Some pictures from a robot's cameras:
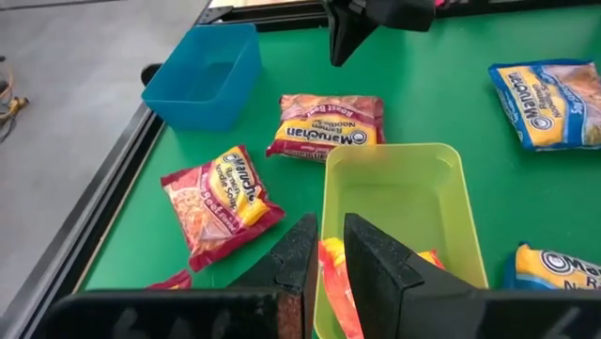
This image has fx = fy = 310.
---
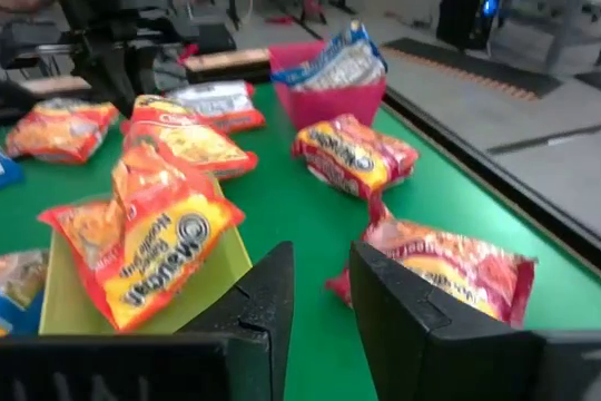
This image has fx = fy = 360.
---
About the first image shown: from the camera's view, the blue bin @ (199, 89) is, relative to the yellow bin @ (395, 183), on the left.
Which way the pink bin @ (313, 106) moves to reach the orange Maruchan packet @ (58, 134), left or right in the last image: left.
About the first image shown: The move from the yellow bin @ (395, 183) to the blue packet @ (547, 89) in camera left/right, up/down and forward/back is 18.7 centimetres to the right, 11.3 centimetres up and 1.4 centimetres forward.
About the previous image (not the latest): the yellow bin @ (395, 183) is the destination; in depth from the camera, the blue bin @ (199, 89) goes closer
